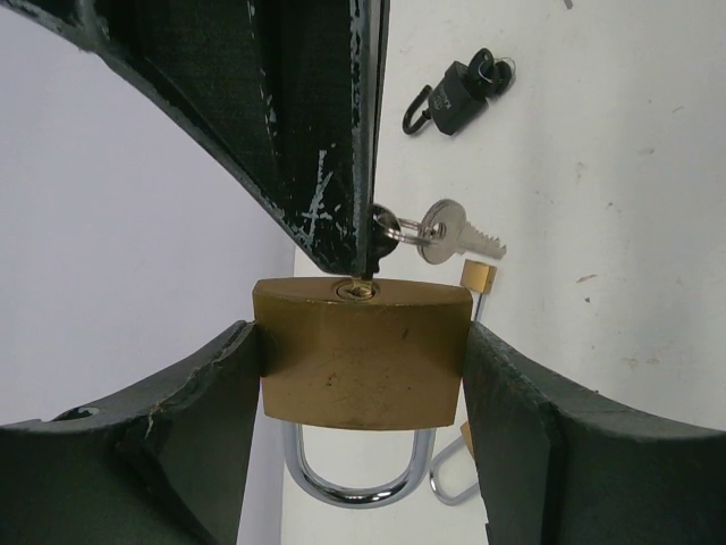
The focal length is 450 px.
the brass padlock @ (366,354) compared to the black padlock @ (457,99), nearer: the brass padlock
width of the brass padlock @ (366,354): 6.2 cm
